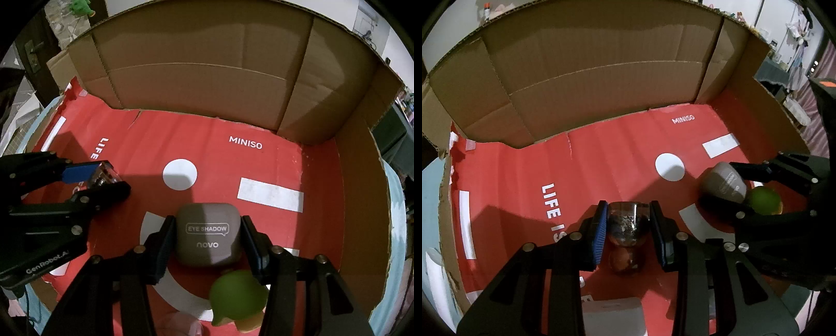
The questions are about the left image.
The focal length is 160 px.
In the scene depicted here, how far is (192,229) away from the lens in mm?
104

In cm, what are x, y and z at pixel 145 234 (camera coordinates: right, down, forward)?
(-5.2, 4.6, 11.9)

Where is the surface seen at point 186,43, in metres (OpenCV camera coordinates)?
(-0.018, -0.116, 0.098)

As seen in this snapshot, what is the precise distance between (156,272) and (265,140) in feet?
0.506

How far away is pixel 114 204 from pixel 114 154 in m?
0.061

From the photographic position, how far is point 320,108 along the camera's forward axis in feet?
0.356

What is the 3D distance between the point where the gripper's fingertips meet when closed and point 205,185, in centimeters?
3.3

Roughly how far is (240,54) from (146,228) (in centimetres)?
16.4

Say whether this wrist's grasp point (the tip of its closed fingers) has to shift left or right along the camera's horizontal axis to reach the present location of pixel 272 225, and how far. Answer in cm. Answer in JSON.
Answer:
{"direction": "right", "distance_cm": 5.5}

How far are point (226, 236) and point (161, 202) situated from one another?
0.064 meters

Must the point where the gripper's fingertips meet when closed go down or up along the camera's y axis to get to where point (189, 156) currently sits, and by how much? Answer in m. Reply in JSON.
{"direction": "up", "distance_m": 0.058}

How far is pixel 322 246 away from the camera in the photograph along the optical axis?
10.0 centimetres

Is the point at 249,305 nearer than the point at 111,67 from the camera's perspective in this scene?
Yes

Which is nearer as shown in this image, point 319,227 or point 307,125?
point 319,227

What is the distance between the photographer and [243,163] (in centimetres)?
14.9

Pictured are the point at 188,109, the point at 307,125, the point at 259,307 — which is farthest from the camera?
the point at 188,109

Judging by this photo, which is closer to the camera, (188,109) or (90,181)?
(90,181)

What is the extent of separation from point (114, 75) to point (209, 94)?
4.90 inches

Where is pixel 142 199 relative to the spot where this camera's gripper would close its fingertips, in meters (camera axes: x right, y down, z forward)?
(-0.060, -0.018, 0.005)

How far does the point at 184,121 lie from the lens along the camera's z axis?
17.2 centimetres

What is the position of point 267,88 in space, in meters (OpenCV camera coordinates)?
(0.054, -0.081, 0.117)

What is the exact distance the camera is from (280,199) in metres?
0.133

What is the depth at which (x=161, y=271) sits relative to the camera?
71 millimetres

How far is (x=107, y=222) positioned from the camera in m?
0.123

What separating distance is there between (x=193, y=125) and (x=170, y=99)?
0.043 metres

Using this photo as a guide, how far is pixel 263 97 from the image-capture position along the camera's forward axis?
0.419ft

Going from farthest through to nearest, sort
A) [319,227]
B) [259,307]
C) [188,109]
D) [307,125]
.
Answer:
[188,109] > [307,125] > [319,227] > [259,307]
